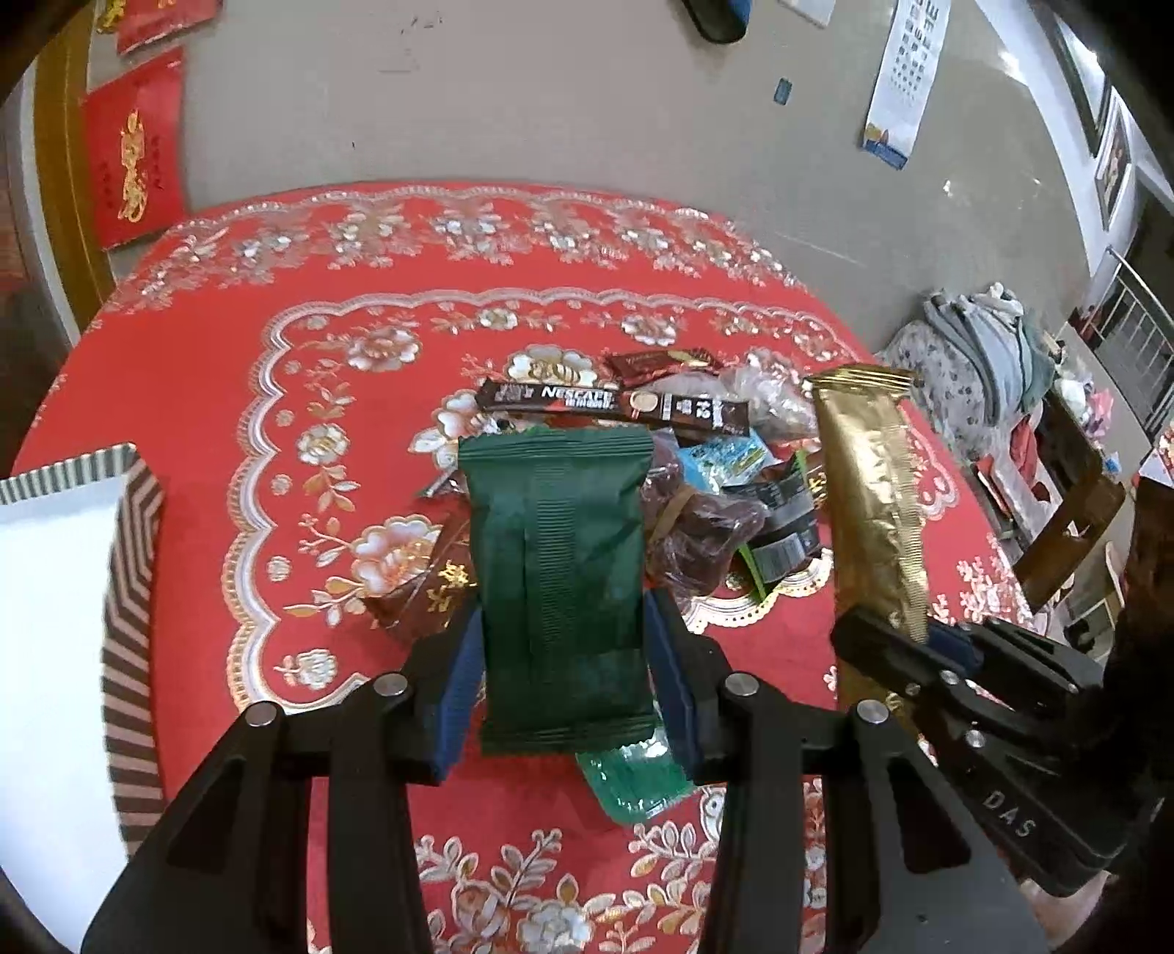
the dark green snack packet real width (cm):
4.3
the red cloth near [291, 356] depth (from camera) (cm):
24.2
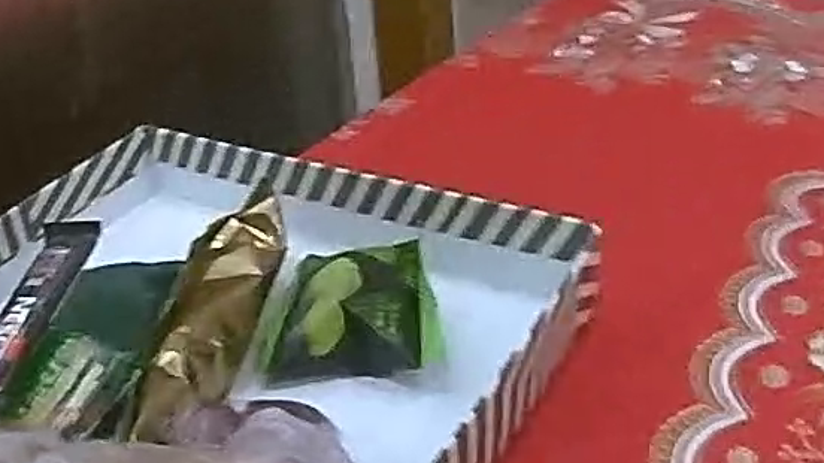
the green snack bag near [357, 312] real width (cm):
5.6
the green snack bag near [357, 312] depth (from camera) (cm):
30.5
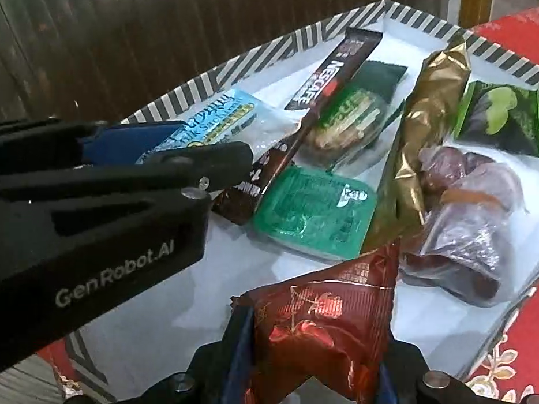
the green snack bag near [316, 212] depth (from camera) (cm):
16.5
